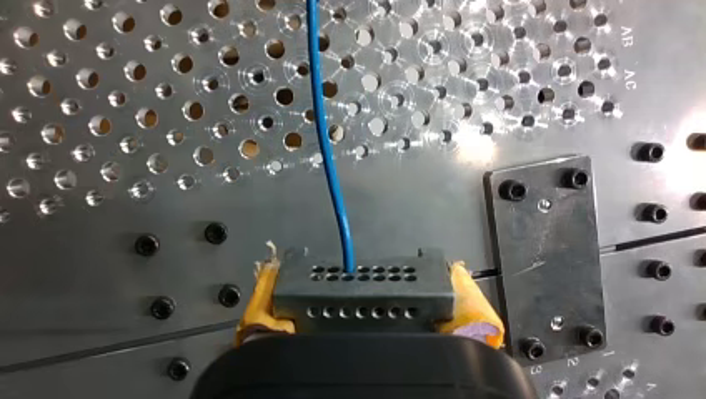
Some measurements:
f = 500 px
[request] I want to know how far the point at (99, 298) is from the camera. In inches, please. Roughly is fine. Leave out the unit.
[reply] 9
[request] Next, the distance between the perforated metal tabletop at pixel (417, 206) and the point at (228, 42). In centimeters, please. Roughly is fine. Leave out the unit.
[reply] 11
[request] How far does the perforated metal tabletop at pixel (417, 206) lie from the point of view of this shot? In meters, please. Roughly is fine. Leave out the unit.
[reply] 0.24
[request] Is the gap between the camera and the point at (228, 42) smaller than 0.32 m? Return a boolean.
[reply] true
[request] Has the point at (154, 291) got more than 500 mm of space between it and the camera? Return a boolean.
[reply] false
